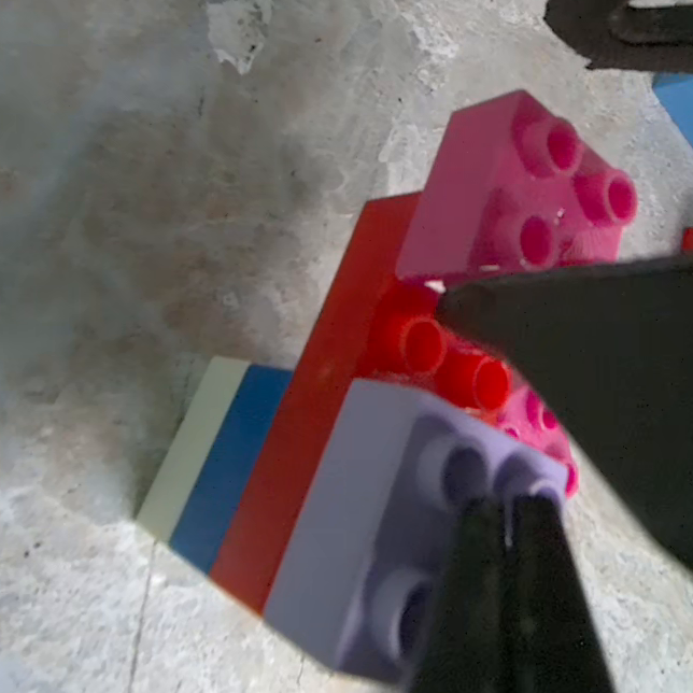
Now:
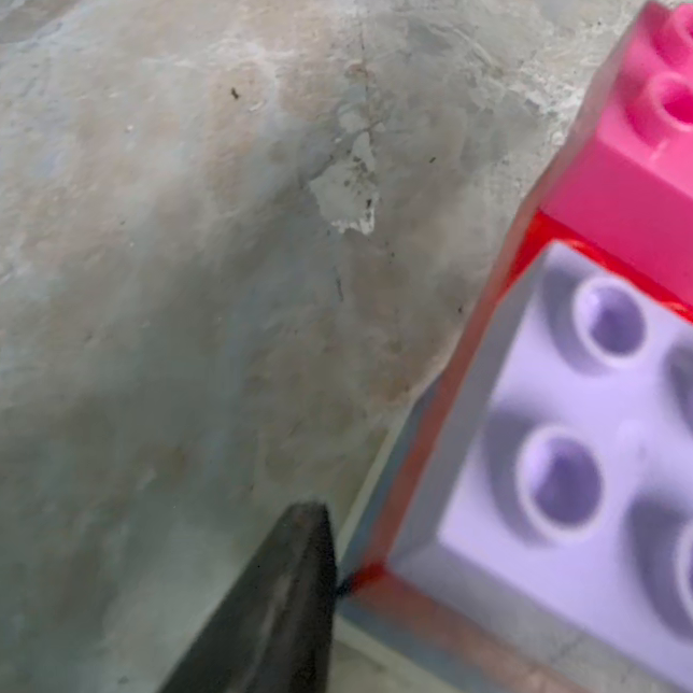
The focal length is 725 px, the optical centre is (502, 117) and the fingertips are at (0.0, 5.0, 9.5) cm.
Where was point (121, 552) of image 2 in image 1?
out of view
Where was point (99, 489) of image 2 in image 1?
out of view
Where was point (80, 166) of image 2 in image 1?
out of view
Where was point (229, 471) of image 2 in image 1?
[48, 215]
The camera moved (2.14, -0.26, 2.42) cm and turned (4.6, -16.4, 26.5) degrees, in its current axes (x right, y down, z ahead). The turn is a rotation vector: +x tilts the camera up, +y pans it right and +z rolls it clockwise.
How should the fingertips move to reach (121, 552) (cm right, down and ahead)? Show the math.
Match in image 1: out of view, so can't triangulate
Depth ≈ 12.0 cm
Right of the camera ≈ -6.3 cm
Down from the camera ≈ 6.8 cm
Offset = (right, down, depth) − fingertips = (-6.3, 6.8, 12.0) − (0.0, 5.0, 9.5) = (-6.3, 1.8, 2.5) cm
Between the fingers? no
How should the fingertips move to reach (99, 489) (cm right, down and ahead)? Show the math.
Match in image 1: out of view, so can't triangulate
Depth ≈ 12.3 cm
Right of the camera ≈ -6.8 cm
Down from the camera ≈ 5.9 cm
Offset = (right, down, depth) − fingertips = (-6.8, 5.9, 12.3) − (0.0, 5.0, 9.5) = (-6.8, 0.9, 2.8) cm
Between the fingers? no
